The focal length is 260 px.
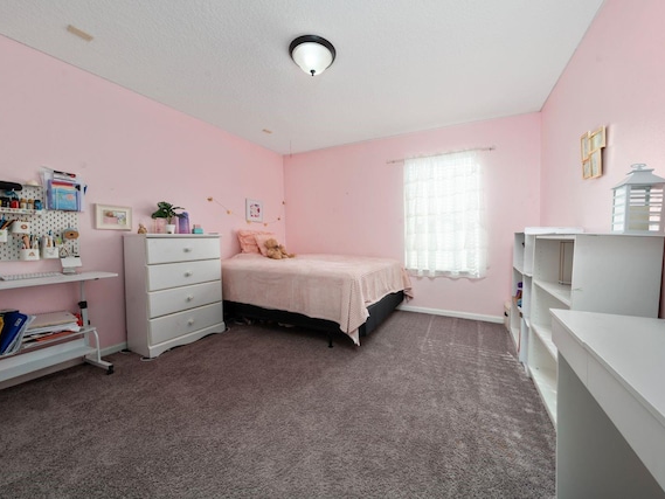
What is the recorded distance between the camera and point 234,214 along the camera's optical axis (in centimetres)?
355

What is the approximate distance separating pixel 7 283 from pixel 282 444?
1.86 metres

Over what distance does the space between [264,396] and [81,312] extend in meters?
1.70

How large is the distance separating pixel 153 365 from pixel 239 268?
111 cm

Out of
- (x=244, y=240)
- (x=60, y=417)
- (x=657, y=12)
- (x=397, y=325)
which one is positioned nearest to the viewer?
(x=657, y=12)

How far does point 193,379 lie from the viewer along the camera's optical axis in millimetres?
1928

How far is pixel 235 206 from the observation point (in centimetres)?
355

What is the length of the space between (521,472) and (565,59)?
2716mm

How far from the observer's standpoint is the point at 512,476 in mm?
1079

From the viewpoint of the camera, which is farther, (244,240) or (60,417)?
(244,240)

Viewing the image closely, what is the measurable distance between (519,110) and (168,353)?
4.19 meters

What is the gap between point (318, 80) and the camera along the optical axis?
7.40 feet

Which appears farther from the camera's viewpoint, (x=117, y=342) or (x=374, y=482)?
(x=117, y=342)

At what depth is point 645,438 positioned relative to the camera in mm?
455

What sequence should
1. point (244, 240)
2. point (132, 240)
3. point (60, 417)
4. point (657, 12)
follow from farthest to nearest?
point (244, 240), point (132, 240), point (60, 417), point (657, 12)

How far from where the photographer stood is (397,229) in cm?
348

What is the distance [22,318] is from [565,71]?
4.26 m

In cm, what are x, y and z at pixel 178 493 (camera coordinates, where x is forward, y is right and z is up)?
(108, -61, -98)

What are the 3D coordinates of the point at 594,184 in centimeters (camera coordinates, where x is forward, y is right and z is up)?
(161, 169, 42)

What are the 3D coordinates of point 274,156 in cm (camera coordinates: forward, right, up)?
(415, -89, 146)

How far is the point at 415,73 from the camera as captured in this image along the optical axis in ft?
6.96

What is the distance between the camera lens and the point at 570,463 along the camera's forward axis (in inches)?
36.8
